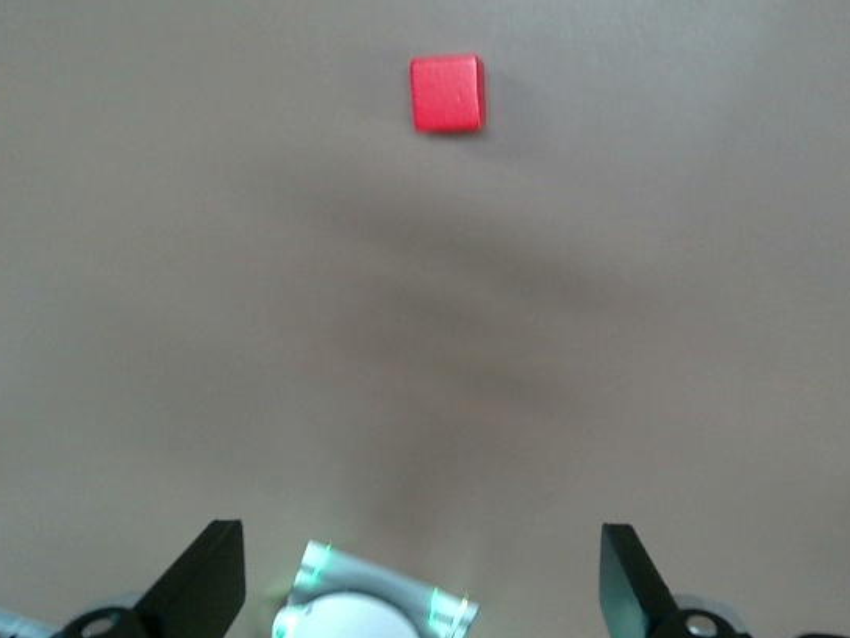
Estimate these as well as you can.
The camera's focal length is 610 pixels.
> How far in the gripper's pointing direction does the red block at x=446, y=82 lie beyond the fingertips, in cm? Roughly is fine.
28
> How much do I need to move up or down, in my own frame, to center the gripper on the red block at x=446, y=82, in cm? Roughly is fine.
up 20
